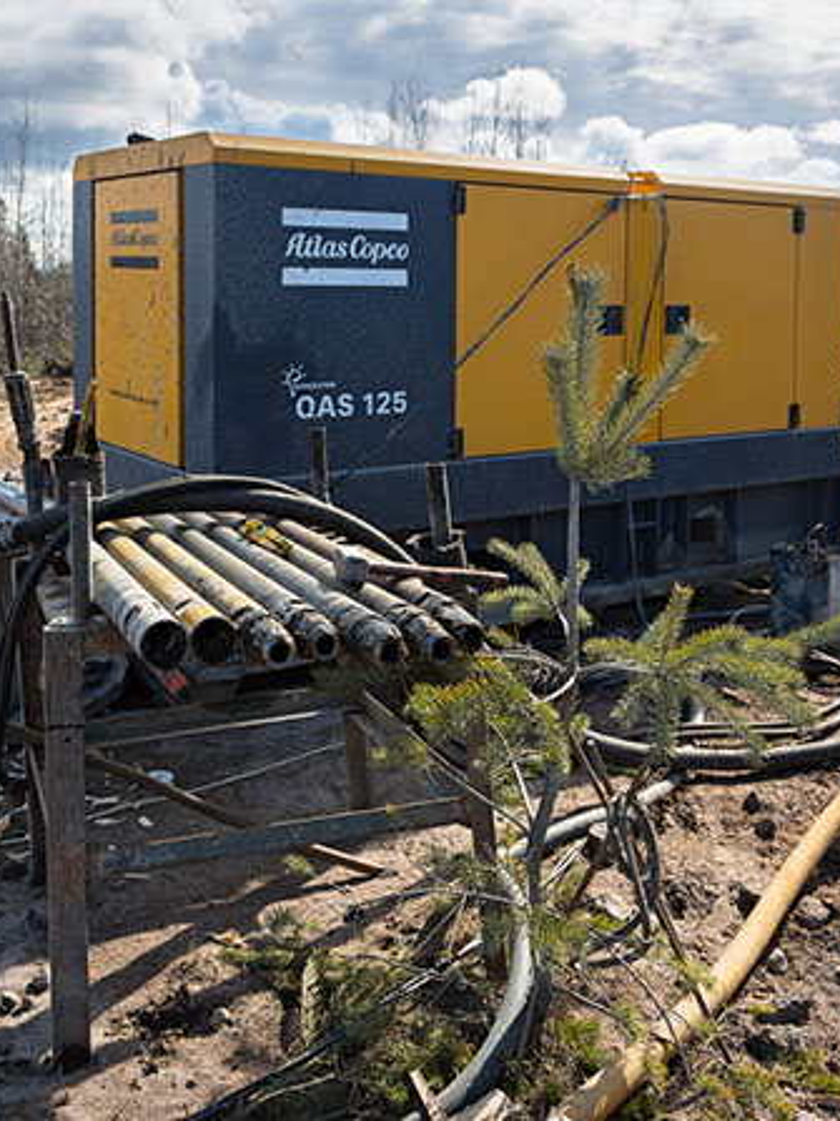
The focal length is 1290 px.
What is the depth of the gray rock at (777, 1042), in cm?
389.3
